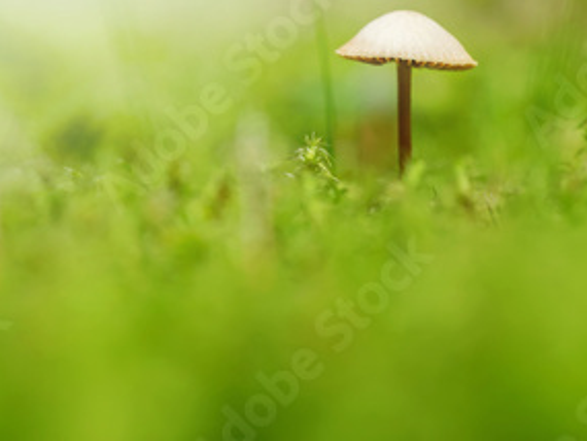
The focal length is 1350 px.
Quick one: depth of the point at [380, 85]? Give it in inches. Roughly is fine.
about 12 inches
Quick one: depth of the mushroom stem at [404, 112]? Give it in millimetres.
about 241 millimetres
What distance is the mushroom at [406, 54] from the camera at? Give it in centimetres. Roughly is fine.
about 24 centimetres
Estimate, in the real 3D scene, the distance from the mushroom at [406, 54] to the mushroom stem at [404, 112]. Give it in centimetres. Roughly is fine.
about 1 centimetre
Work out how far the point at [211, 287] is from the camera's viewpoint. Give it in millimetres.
about 135 millimetres
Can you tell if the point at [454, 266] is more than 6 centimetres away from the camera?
yes
